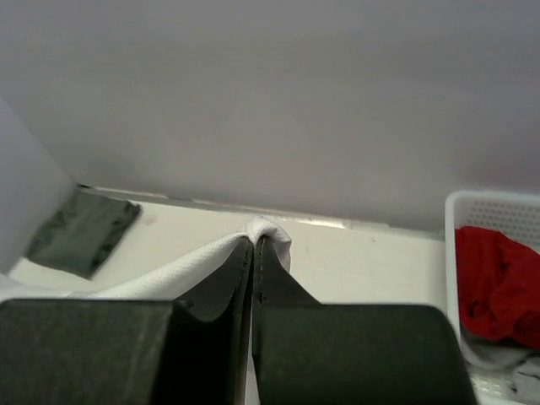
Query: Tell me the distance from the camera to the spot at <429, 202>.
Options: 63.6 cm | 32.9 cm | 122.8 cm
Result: 63.6 cm
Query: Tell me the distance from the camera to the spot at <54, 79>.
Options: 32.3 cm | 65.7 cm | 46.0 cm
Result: 65.7 cm
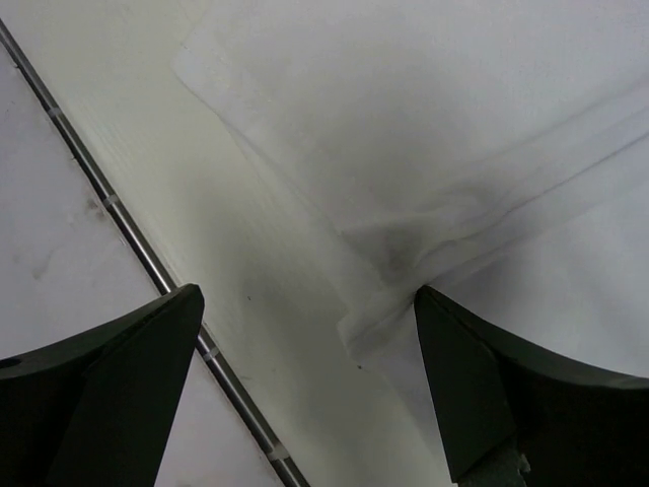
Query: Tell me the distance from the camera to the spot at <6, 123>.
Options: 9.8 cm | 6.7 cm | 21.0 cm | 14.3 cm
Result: 21.0 cm
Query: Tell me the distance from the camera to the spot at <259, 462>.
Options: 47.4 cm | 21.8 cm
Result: 21.8 cm
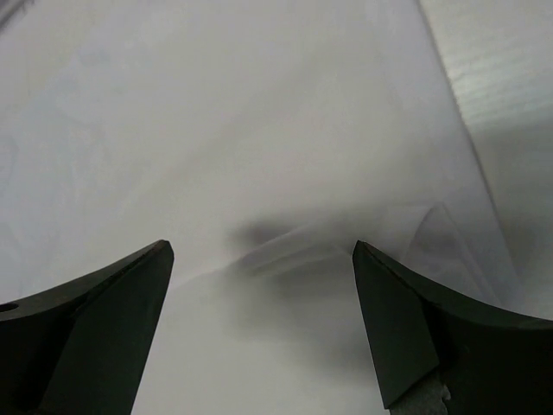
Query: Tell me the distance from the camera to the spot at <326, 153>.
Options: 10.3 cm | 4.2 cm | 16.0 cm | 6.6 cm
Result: 16.0 cm
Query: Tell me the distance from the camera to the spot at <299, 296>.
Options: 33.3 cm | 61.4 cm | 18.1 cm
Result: 18.1 cm
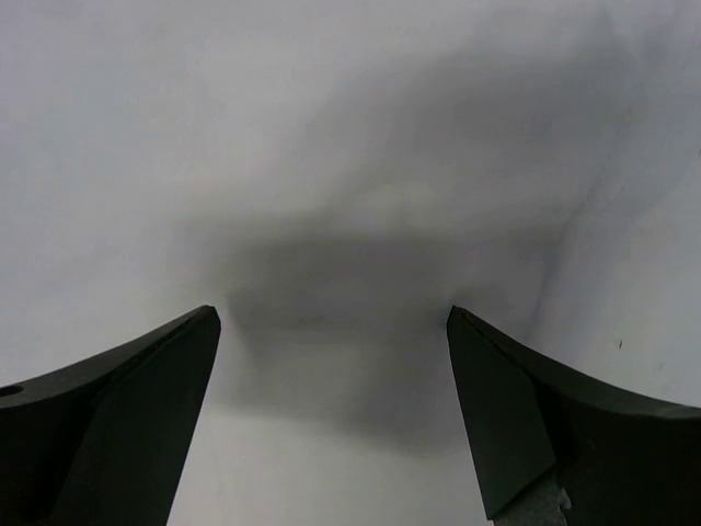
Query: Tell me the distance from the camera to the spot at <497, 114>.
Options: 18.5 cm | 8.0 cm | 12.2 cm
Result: 12.2 cm
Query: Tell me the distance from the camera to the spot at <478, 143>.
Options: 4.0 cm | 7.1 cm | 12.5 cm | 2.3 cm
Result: 12.5 cm
